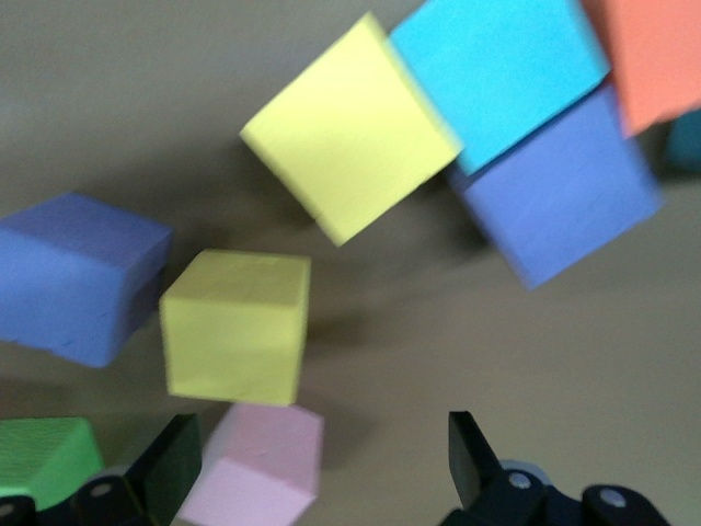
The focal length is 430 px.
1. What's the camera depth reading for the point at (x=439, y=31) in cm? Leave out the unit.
15.1
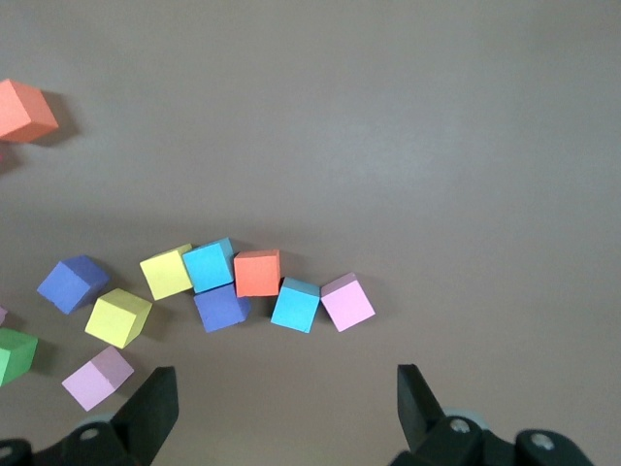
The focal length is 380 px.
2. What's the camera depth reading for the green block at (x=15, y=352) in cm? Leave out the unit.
56.8
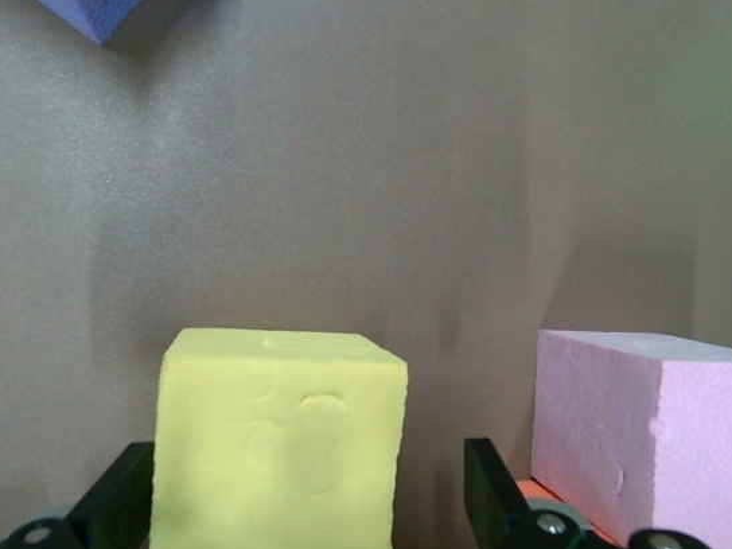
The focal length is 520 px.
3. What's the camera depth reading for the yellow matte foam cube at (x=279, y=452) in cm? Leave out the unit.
12.5
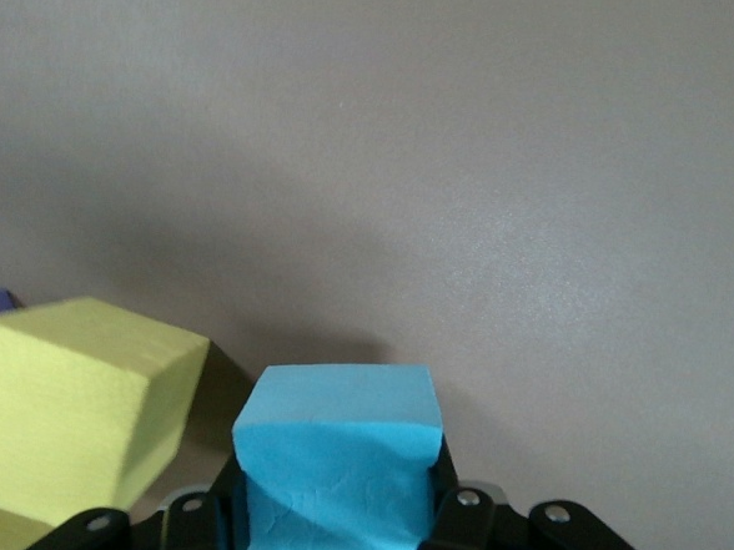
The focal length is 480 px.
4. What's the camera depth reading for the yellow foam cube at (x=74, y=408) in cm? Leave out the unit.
16.1
